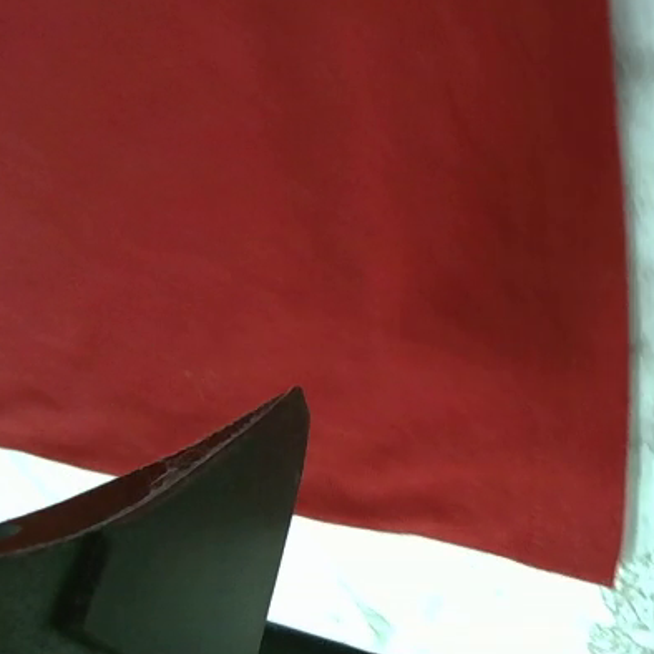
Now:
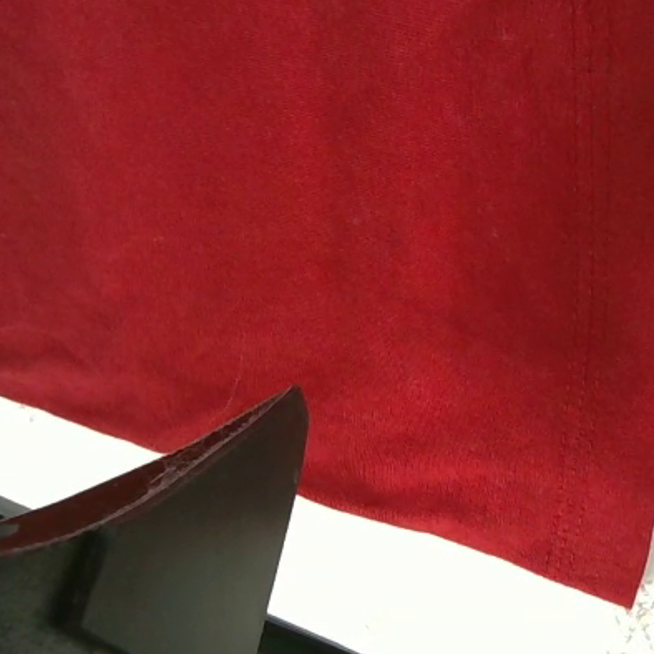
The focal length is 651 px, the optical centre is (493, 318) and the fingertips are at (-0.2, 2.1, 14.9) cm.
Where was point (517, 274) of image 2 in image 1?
[467, 288]
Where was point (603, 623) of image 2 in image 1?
[588, 600]
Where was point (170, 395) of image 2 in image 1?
[145, 426]
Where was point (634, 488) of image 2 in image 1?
[603, 476]
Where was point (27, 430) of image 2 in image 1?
[13, 472]
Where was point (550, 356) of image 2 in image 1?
[509, 361]
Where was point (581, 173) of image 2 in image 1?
[515, 188]
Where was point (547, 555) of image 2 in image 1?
[527, 544]
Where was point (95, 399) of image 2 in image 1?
[73, 436]
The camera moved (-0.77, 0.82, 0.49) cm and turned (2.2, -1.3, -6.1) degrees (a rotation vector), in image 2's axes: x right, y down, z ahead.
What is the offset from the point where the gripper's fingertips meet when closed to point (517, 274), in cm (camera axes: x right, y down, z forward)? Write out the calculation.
Same point in image 1: (467, 288)
Lens distortion: small
With the camera's turn undone = (467, 288) rotated by (-2.2, 1.3, 6.1) degrees = (484, 311)
Parallax in y = 311 − 274 = 37 px
Pixels from centre = 311 − 318 = -7 px
Depth = (focal length × move down − pixels from centre × move ahead) ÷ parallax = (651 × 0.82 − (-7) × 0.49) ÷ 37 = (533.82 − (-3.43)) ÷ 37 = 537.25 ÷ 37 = 14.5 cm
Right of the camera = (x − centre x) × depth ÷ focal length = (517 − 493) × 14.5 ÷ 651 = 0.5 cm
Down from the camera = (y − centre y) × depth ÷ focal length = (274 − 318) × 14.5 ÷ 651 = -1.0 cm
From the fingertips = (right, down, depth) − fingertips = (0.5, -1.0, 14.5) − (-0.2, 2.1, 14.9) = (0.7, -3.1, -0.4) cm
Between the fingers? no
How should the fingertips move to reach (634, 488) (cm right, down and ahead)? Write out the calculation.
Same point in image 1: (603, 476)
Lens distortion: small
With the camera's turn undone = (603, 476) rotated by (-2.2, 1.3, 6.1) degrees = (600, 515)
Parallax in x = 600 − 634 = -34 px
Pixels from centre = 600 − 493 = 107 px
Depth = (focal length × move right − pixels from centre × move ahead) ÷ parallax = (651 × (-0.77) − 107 × 0.49) ÷ (-34) = (-501.27 − 52.43) ÷ (-34) = -553.7 ÷ (-34) = 16.3 cm
Right of the camera = (x − centre x) × depth ÷ focal length = (634 − 493) × 16.3 ÷ 651 = 3.5 cm
Down from the camera = (y − centre y) × depth ÷ focal length = (488 − 318) × 16.3 ÷ 651 = 4.3 cm
From the fingertips = (right, down, depth) − fingertips = (3.5, 4.3, 16.3) − (-0.2, 2.1, 14.9) = (3.7, 2.2, 1.4) cm
Between the fingers? no
